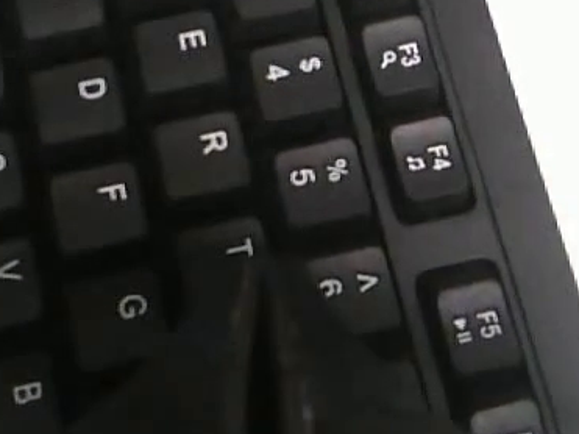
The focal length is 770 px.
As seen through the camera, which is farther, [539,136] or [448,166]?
[539,136]

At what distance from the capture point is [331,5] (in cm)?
13.8

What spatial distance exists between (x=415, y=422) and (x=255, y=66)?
0.076 metres

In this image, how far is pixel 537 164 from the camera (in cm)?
13.7

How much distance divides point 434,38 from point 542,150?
39mm

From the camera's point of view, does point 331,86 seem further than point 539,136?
No

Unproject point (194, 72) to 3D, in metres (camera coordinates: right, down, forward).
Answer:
(-0.017, -0.025, 0.131)

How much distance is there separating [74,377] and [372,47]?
0.243 ft

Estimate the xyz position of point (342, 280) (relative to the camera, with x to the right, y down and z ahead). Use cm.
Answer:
(0.9, 1.0, 12.9)

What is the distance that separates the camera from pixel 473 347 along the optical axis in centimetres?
12.9

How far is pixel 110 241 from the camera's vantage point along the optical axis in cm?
12.7

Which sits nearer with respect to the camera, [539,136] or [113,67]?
[113,67]

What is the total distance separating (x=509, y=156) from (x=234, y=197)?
49 mm

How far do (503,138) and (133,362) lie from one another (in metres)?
0.074

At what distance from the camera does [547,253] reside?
0.135 meters

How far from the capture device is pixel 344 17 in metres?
0.137

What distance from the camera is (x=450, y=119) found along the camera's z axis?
0.135 metres

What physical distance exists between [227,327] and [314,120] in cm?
5.1

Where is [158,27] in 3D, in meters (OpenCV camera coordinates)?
(-0.023, -0.033, 0.132)

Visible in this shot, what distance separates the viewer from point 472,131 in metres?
0.137

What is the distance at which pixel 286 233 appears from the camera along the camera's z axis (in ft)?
0.427
